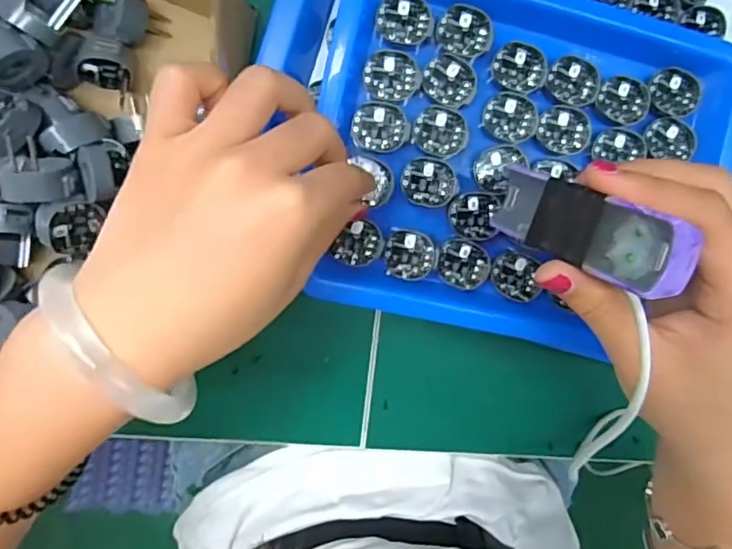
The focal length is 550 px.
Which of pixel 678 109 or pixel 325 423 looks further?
pixel 325 423

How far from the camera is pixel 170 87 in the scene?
0.655 ft

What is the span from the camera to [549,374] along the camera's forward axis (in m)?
0.310

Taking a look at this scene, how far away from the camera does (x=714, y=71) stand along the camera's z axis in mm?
261

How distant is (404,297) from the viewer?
0.290 metres

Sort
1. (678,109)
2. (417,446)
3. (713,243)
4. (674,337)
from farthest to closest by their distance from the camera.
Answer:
1. (417,446)
2. (678,109)
3. (674,337)
4. (713,243)

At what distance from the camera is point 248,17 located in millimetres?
288

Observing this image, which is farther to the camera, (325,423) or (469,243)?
(325,423)

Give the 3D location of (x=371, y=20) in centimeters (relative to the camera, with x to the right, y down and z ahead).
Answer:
(0.3, -12.8, 26.7)

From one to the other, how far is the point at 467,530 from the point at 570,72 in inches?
11.00

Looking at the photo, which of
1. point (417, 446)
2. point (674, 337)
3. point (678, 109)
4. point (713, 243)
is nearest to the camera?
point (713, 243)

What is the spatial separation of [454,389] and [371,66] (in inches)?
7.53

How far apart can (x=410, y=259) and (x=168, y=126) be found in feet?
0.425

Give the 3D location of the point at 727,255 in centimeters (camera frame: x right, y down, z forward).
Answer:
(11.9, -0.6, 16.5)

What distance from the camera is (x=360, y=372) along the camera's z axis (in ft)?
1.105

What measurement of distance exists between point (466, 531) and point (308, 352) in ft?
0.486

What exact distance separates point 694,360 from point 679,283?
3.7 centimetres

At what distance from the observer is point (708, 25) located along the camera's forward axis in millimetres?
290

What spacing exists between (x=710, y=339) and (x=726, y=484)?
8.6 centimetres

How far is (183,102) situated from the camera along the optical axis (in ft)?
0.668

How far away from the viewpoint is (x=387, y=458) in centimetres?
37.5

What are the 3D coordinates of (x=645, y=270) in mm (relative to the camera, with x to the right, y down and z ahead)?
(90, -1, 165)

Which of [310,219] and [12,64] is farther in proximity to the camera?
[12,64]
